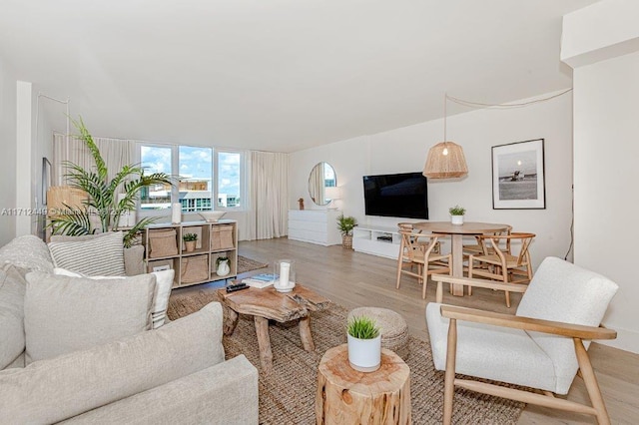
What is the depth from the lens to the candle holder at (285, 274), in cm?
231.2
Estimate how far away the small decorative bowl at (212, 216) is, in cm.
397.9
